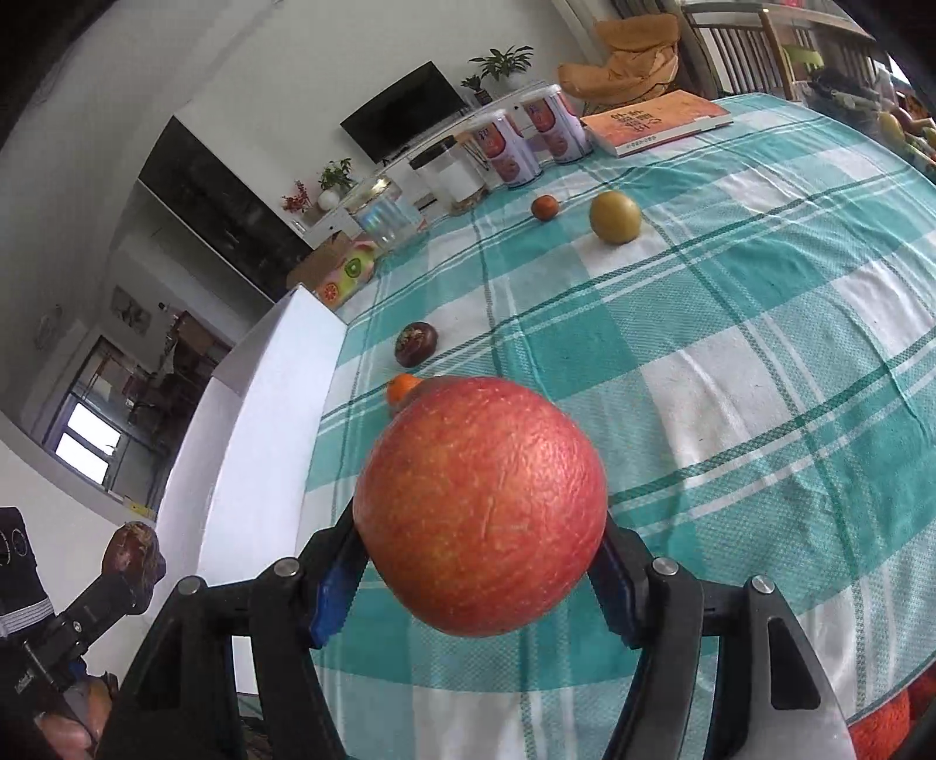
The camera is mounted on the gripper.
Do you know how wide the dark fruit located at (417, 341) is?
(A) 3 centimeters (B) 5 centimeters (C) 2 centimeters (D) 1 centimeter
(B) 5 centimeters
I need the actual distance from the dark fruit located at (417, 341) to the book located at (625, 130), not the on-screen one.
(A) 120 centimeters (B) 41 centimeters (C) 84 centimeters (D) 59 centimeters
(B) 41 centimeters
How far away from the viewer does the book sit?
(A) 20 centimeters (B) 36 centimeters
(B) 36 centimeters
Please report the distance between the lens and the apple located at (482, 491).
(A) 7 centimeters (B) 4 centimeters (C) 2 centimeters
(A) 7 centimeters
